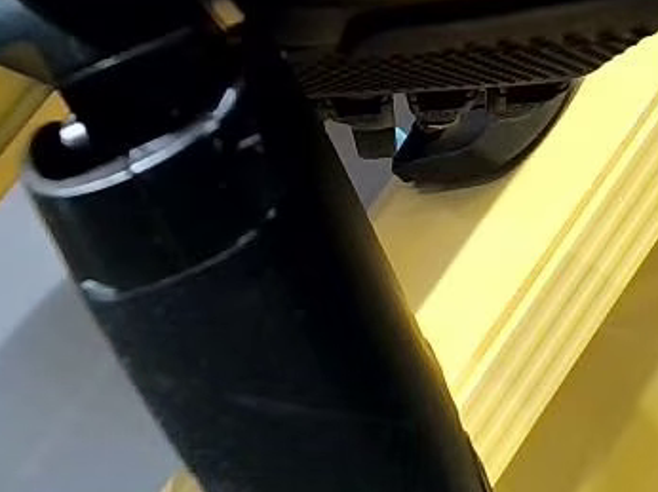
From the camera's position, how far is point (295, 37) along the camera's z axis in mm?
63

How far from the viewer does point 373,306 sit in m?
0.069

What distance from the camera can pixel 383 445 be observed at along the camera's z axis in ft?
0.236

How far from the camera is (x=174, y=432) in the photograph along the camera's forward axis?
7.1 centimetres

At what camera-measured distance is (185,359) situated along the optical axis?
66 millimetres

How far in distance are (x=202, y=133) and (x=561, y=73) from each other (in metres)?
0.047

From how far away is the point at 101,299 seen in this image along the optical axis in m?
0.065

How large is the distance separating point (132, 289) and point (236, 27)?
0.030 meters

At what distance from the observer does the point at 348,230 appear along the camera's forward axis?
2.67 inches

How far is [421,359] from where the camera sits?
0.076 meters

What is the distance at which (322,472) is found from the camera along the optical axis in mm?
72

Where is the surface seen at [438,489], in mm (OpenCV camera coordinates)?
(15, 33, 77)

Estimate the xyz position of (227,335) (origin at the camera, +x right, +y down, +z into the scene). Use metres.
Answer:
(-0.011, 0.010, 0.065)

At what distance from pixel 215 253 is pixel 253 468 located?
0.092 feet

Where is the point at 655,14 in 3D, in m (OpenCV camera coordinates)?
(0.035, -0.025, 0.059)

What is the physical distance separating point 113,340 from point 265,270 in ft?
0.065

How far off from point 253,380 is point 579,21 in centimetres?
5.4

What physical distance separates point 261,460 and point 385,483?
0.016m
